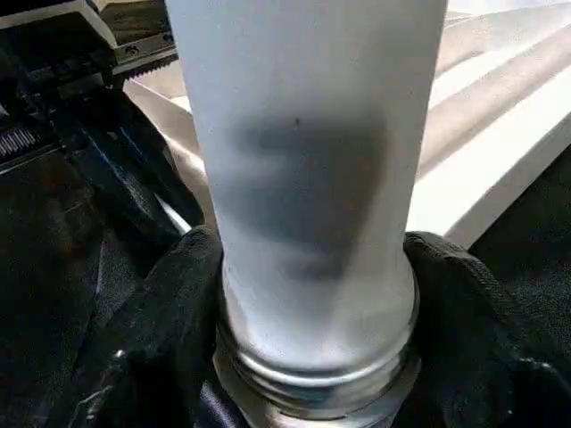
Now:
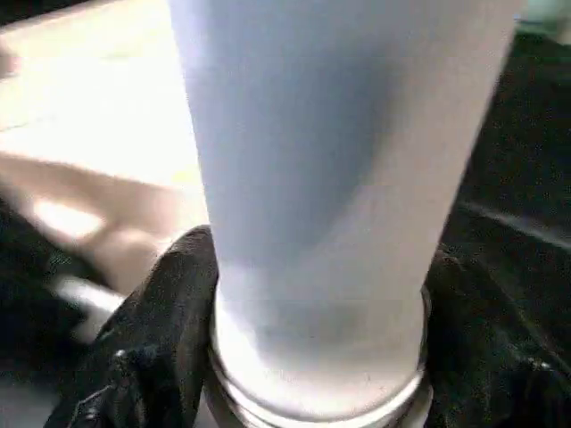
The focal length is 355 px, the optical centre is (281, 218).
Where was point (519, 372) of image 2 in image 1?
on the gripper
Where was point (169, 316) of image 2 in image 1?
on the gripper
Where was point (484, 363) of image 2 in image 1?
on the gripper
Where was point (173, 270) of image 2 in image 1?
on the gripper
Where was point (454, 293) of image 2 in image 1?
on the gripper
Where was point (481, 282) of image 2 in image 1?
on the gripper
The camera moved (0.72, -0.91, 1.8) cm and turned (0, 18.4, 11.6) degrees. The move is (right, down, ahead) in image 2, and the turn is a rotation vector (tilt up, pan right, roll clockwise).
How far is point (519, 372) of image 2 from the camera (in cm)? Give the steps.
Same point in image 1: it moves with the camera, so can't triangulate
Depth ≈ 5.8 cm
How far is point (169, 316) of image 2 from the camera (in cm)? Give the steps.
Same point in image 1: it moves with the camera, so can't triangulate
Depth ≈ 6.6 cm
